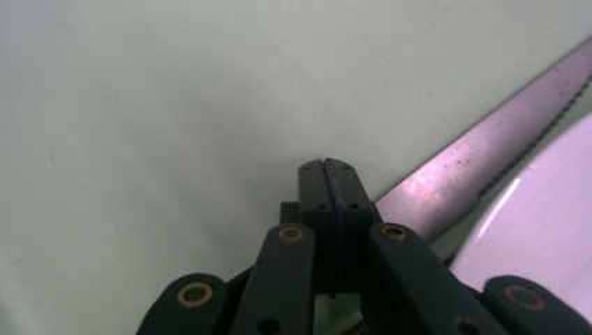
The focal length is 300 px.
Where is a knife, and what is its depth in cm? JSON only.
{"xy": [426, 204], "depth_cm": 10.3}
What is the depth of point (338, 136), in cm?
10.9
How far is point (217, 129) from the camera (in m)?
0.118
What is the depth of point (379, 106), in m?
0.107
